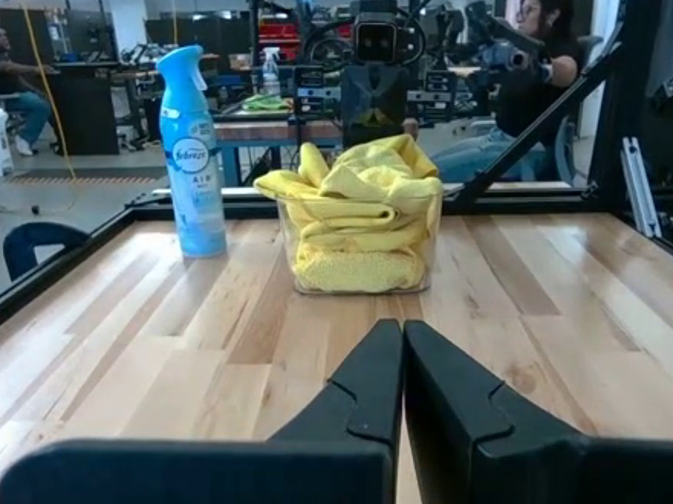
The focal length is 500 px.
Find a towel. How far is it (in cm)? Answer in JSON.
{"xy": [361, 206], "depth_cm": 47.8}
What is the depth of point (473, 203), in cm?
75.5
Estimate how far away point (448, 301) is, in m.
0.505
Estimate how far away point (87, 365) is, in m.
0.413
